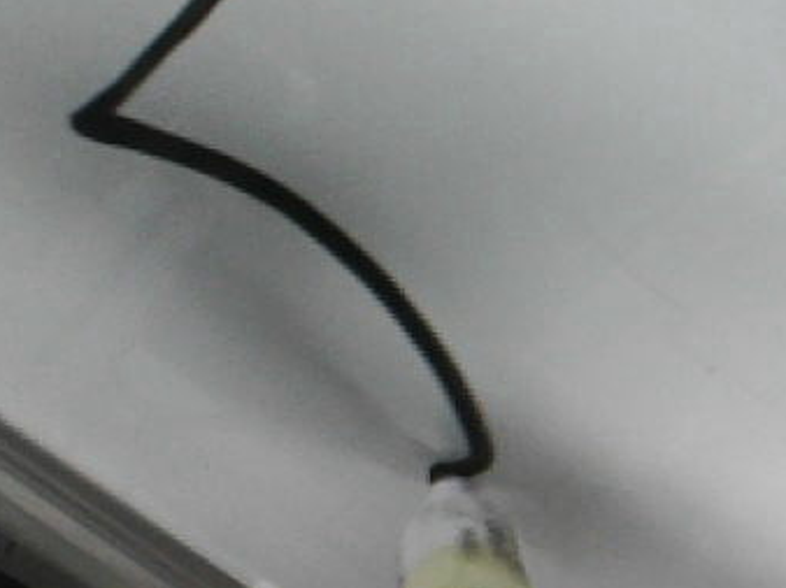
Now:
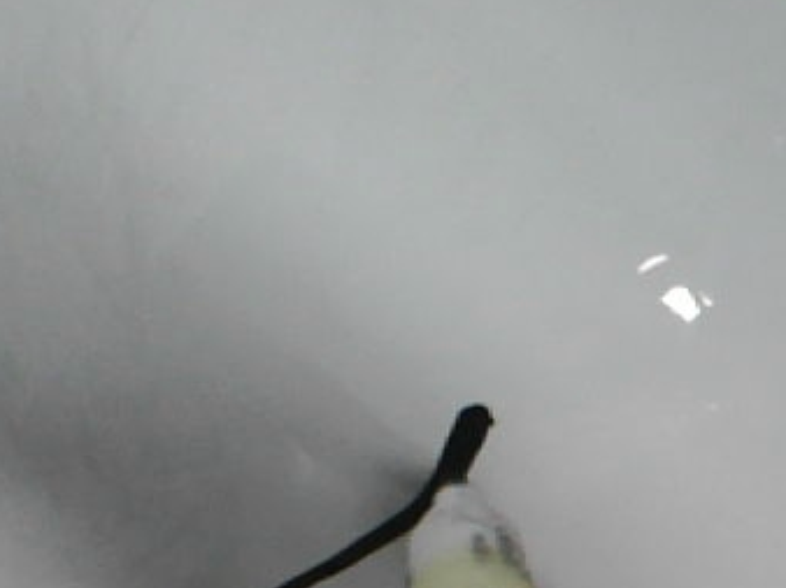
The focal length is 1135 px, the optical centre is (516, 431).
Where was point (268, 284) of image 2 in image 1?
out of view
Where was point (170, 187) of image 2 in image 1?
out of view
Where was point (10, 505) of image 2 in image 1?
out of view
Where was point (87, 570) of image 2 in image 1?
out of view
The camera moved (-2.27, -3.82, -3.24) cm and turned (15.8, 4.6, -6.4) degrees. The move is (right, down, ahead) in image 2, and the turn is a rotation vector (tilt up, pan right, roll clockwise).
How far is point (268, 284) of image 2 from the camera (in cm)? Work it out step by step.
Match in image 1: out of view, so can't triangulate
Depth by eye ≈ 18.1 cm
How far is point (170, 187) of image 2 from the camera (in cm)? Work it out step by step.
Match in image 1: out of view, so can't triangulate
Depth by eye ≈ 18.1 cm
